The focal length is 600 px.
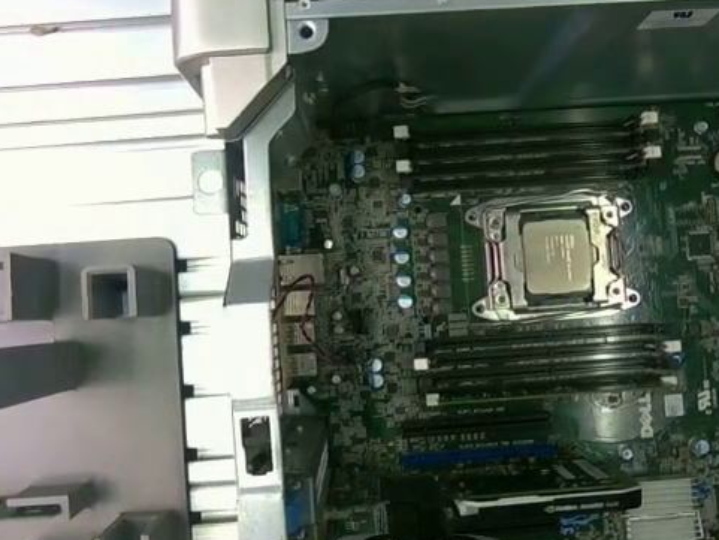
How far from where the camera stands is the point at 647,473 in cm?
34.9

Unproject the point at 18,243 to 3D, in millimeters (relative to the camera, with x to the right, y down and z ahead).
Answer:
(-216, -17, 379)

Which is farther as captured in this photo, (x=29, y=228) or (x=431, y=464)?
(x=29, y=228)

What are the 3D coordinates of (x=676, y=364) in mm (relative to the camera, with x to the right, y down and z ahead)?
(186, 55, 339)

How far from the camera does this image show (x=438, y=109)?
360 mm

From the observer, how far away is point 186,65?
0.721 ft

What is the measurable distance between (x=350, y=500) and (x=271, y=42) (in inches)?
9.85

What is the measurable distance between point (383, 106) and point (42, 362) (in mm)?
239

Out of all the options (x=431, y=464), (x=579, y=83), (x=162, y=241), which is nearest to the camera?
(x=579, y=83)

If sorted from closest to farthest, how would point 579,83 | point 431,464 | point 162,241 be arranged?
point 579,83
point 431,464
point 162,241

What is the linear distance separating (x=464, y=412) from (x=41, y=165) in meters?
0.31

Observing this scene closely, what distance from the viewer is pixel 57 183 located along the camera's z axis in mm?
381

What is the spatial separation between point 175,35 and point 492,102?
0.20 meters

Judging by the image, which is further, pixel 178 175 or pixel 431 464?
pixel 178 175

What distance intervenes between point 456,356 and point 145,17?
0.961ft

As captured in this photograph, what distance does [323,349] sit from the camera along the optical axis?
0.35 m

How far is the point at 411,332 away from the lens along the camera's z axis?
0.35 metres

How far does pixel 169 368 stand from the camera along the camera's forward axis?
0.37 metres

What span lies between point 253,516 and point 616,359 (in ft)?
0.80

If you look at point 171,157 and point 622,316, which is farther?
point 171,157

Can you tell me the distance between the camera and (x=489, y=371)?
0.35 m

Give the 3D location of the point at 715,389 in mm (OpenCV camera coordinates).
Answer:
(217, 73, 351)

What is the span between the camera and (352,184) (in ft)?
1.18
